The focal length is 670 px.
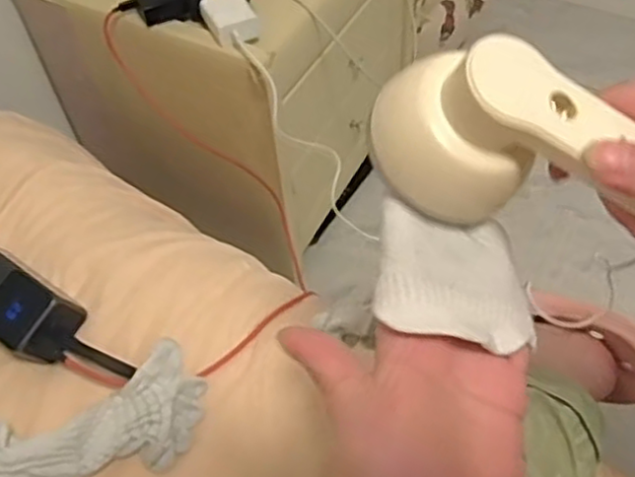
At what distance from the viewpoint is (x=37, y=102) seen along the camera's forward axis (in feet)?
3.55

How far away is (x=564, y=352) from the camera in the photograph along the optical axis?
57.1cm

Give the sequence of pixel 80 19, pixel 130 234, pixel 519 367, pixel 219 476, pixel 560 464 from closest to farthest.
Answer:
pixel 519 367
pixel 560 464
pixel 219 476
pixel 130 234
pixel 80 19

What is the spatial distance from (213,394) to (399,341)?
29.9 cm

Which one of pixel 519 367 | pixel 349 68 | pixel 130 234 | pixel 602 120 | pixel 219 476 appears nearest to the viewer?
pixel 602 120

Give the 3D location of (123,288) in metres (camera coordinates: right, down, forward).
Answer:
(-0.172, 0.043, 0.618)

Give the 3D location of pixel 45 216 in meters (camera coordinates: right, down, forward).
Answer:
(-0.264, -0.023, 0.671)

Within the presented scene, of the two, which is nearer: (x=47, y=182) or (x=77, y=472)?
(x=77, y=472)

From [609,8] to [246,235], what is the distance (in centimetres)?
111.2

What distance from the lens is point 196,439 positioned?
0.54 metres

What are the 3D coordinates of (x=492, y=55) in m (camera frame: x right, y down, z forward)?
(0.073, -0.076, 0.269)

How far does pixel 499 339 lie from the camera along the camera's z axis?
311 millimetres

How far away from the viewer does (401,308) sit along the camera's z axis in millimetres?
292

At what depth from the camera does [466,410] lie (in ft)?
0.99

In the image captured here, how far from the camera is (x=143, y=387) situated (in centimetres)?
53.4

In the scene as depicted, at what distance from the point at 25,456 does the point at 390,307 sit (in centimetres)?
32.9

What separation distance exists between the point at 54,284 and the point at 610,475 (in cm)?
49.9

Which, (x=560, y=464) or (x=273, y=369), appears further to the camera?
(x=273, y=369)

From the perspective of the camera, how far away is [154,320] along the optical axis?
59.7 centimetres

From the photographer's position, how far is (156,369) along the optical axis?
1.773 ft

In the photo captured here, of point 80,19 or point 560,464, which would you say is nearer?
point 560,464

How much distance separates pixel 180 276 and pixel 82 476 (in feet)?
0.60

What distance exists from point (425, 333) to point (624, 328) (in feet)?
1.11
